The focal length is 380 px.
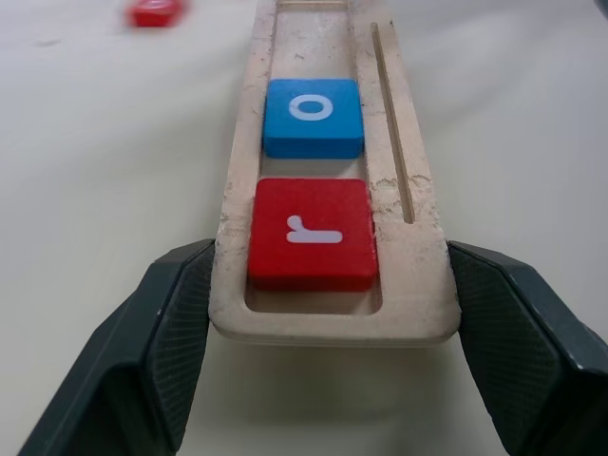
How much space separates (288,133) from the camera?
0.386ft

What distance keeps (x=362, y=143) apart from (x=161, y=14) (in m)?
0.16

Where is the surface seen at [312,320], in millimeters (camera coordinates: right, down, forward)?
(2, 20, 85)

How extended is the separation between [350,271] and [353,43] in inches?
4.36

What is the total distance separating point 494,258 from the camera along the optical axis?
3.09 inches

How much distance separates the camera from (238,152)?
0.395 feet

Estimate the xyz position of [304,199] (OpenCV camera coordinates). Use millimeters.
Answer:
(0, -8, 101)

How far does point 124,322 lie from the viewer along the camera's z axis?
0.06 m

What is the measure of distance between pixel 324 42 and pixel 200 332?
0.13m

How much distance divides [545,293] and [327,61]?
0.12m

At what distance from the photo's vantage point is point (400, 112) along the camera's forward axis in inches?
5.03

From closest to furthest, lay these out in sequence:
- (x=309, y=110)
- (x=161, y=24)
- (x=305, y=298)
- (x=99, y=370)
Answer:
(x=99, y=370) < (x=305, y=298) < (x=309, y=110) < (x=161, y=24)

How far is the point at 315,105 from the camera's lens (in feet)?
0.41

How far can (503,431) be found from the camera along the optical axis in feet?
0.23

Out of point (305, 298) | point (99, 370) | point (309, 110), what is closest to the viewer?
point (99, 370)

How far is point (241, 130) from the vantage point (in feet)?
0.42

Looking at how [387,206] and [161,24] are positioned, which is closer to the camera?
[387,206]

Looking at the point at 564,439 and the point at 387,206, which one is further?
the point at 387,206

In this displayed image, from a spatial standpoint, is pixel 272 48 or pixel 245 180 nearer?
pixel 245 180

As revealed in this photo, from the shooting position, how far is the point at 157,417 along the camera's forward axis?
6.2 cm

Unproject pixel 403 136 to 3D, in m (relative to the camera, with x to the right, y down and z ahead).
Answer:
(0.032, -0.030, 0.121)

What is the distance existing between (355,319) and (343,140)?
0.06 meters

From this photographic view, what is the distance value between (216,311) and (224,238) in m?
0.02
